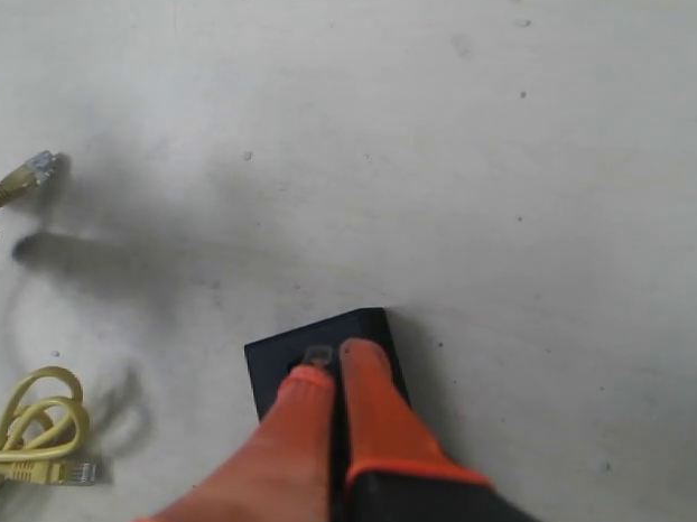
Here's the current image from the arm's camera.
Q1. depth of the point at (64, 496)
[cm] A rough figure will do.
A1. Around 28 centimeters.

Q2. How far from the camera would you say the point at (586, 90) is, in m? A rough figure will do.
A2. 0.19 meters or so.

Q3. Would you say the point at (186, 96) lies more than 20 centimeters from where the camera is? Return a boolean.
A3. True

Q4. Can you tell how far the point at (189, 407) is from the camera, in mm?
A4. I'd estimate 253 millimeters.

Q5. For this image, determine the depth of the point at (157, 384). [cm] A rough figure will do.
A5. Around 26 centimeters.

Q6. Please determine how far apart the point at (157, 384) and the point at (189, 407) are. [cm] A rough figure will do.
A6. 2 centimeters or so.

